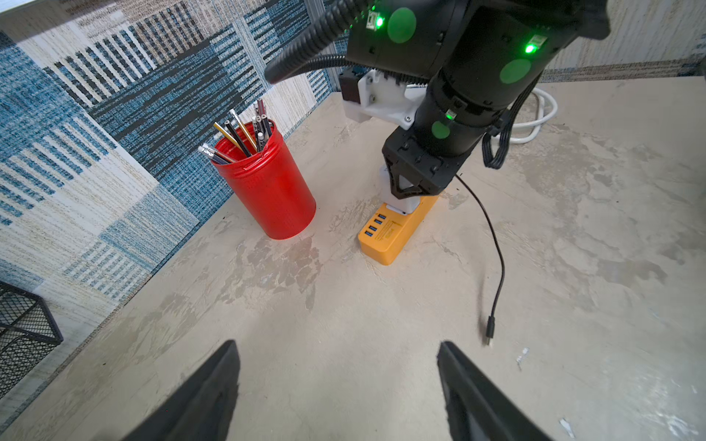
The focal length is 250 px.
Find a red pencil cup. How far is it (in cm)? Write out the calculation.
Location: (266, 181)
Opposite edges: (238, 197), (297, 167)
Size in pixels = sqrt((297 - 238)^2 + (197 - 167)^2) = 66 px
True size ≈ 9.6 cm
Depth = focal length * true size / size in pixels = 250 * 9.6 / 66 = 36.4 cm
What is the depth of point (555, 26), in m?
0.13
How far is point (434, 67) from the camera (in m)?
0.15
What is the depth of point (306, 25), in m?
0.68
